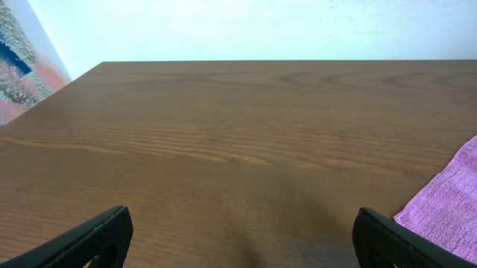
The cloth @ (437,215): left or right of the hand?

right

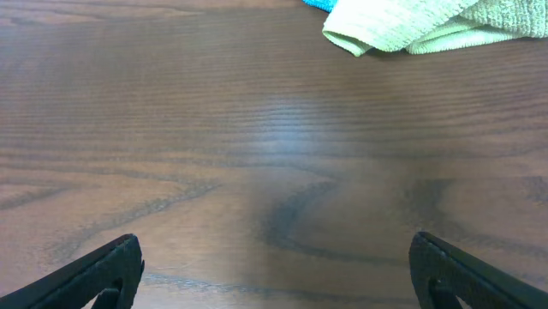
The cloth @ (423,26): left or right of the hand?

right

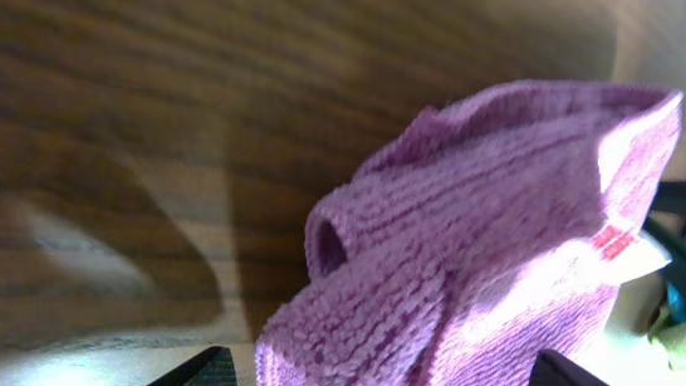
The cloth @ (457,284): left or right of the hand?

right

